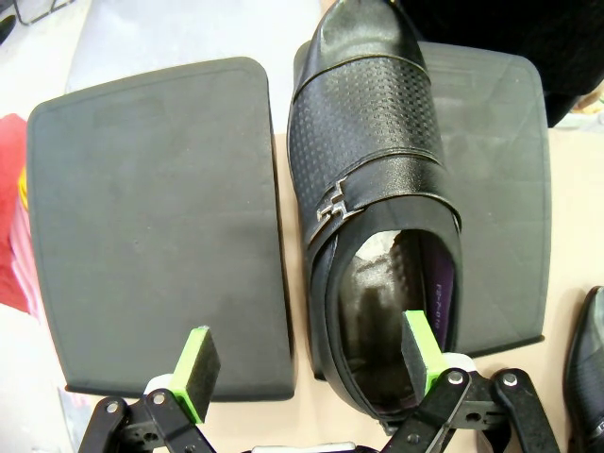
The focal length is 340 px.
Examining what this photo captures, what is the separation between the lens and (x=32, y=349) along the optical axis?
3.804ft

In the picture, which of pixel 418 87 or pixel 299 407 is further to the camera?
pixel 299 407

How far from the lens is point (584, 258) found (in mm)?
320

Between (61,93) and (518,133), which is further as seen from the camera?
(61,93)

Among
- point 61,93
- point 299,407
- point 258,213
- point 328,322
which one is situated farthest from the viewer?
point 61,93

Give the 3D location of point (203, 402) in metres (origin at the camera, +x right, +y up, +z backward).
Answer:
(-0.036, -0.061, -0.108)

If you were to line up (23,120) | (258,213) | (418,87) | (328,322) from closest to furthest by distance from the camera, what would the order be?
(328,322), (418,87), (258,213), (23,120)

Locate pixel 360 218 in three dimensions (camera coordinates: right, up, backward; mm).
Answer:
(25, 6, -146)

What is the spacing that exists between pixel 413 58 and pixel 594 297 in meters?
0.339

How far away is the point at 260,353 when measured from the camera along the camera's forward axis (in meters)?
0.238

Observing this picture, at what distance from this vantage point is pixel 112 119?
0.704 feet

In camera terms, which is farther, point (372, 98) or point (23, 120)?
point (23, 120)

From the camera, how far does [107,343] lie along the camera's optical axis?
23.4cm

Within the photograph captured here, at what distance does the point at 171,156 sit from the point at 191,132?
0.83 inches

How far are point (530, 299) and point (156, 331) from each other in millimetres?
307

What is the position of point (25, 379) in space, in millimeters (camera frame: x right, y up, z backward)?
(-1337, -709, -1135)

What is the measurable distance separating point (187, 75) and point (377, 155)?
0.490 ft

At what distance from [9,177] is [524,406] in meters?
0.733

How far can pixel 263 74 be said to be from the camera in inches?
8.51

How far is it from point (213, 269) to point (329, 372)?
0.107 m

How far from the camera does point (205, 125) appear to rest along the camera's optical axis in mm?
218

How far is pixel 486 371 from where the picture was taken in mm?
303

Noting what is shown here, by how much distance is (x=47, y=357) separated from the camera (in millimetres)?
1154
